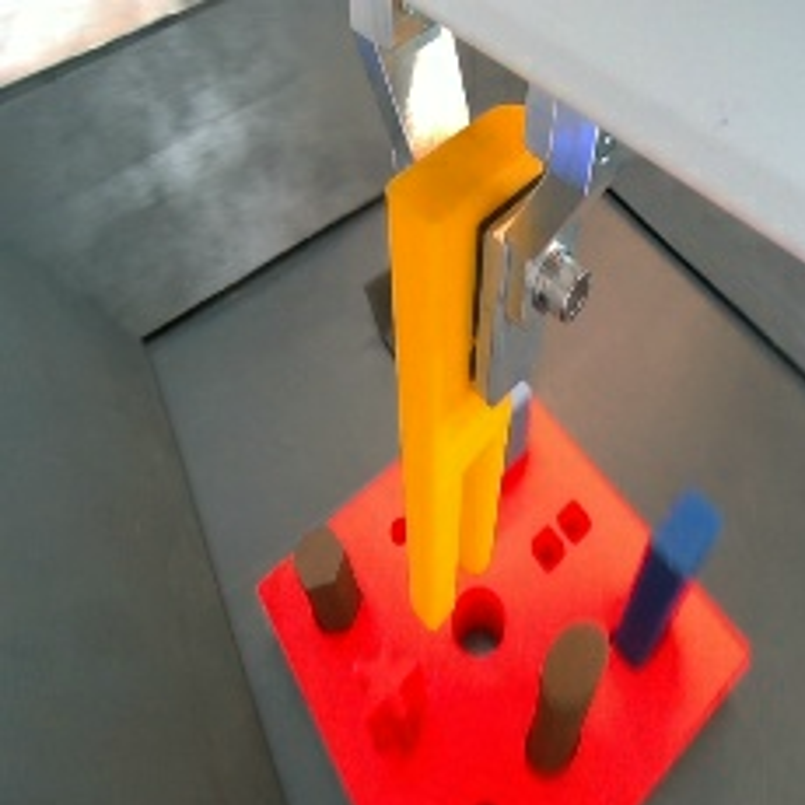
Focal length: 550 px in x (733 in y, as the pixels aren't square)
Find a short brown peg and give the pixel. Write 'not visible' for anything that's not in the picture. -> [323, 575]
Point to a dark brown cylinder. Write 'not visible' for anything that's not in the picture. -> [565, 698]
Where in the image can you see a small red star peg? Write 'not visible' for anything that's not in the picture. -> [393, 712]
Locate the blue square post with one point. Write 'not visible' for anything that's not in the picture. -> [666, 575]
